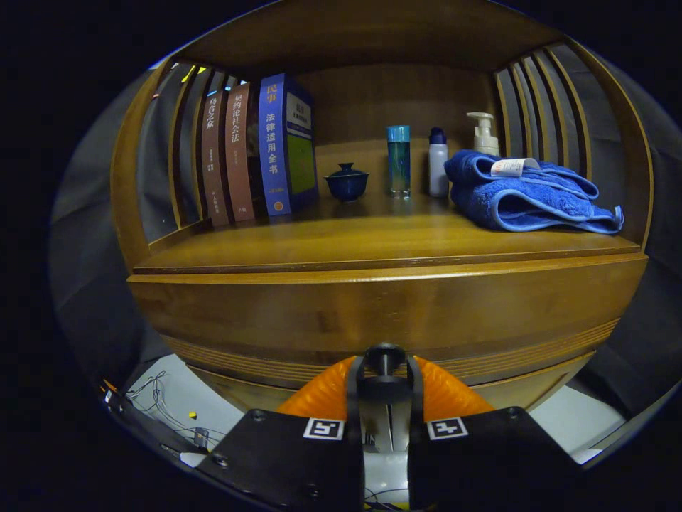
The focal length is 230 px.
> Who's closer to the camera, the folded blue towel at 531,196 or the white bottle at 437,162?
folded blue towel
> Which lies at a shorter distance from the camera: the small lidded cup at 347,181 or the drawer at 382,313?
drawer
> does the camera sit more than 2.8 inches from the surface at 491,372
Yep.
